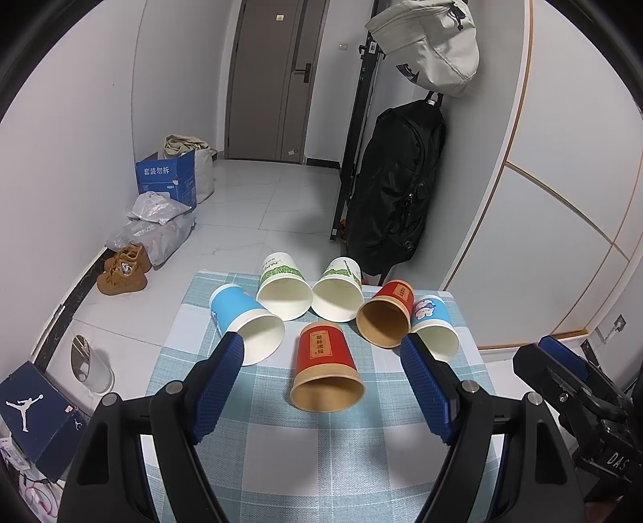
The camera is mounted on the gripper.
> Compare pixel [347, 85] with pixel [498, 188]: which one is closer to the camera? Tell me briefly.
Between pixel [347, 85] and pixel [498, 188], the one that comes first in depth is pixel [498, 188].
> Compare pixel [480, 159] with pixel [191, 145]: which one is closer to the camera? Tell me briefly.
Between pixel [480, 159] and pixel [191, 145], the one that comes first in depth is pixel [480, 159].
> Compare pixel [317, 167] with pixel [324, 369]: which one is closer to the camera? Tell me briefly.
Between pixel [317, 167] and pixel [324, 369], the one that comes first in depth is pixel [324, 369].
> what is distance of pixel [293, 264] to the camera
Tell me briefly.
Pixel [293, 264] appears at a camera distance of 34.2 centimeters.
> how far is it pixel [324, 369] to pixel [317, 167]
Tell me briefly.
The direct distance between pixel [324, 369] and pixel [317, 167] works out to 247.2 centimeters.
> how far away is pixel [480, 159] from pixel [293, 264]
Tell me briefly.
Measured point to point, pixel [293, 264] and pixel [480, 159] are 39.4 centimeters apart.
